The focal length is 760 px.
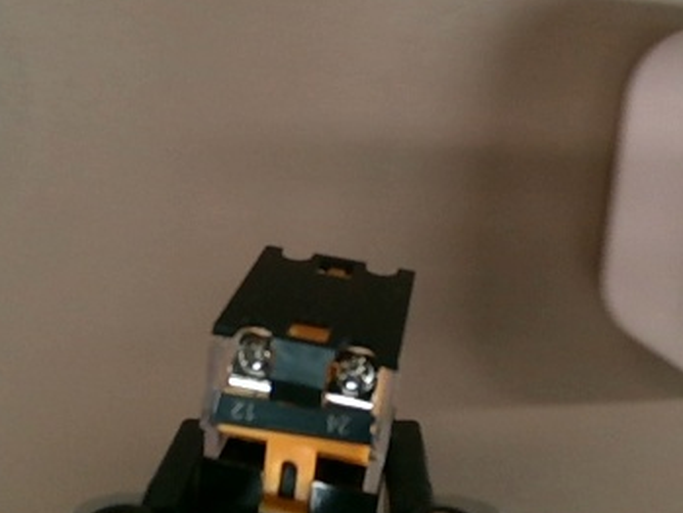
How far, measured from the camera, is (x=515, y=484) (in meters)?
0.50

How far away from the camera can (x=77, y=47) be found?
37.2 cm

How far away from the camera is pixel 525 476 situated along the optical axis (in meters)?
0.51

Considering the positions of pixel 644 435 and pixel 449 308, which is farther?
pixel 644 435

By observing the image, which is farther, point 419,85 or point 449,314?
point 449,314

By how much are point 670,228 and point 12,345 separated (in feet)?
1.15

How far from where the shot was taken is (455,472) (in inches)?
19.27

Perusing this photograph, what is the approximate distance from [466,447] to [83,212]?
0.27 metres

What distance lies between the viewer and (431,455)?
18.97 inches

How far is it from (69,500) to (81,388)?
6.5 cm

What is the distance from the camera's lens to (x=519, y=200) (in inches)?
17.95

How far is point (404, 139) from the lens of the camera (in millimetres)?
428

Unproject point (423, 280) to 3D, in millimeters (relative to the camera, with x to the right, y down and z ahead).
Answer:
(49, 14, 452)

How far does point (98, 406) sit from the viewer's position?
419 mm

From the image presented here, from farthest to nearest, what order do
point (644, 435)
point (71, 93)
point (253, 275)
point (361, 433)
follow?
point (644, 435)
point (71, 93)
point (253, 275)
point (361, 433)

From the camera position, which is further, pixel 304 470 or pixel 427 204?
pixel 427 204

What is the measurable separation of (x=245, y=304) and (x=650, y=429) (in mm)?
464

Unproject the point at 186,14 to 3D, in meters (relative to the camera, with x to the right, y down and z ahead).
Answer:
(-0.079, -0.124, 0.381)

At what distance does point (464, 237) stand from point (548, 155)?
2.82 inches

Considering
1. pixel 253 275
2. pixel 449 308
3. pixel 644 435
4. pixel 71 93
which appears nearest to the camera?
pixel 253 275

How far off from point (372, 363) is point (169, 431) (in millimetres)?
334

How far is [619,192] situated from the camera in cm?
45.1

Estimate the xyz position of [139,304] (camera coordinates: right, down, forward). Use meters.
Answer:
(-0.108, 0.025, 0.411)
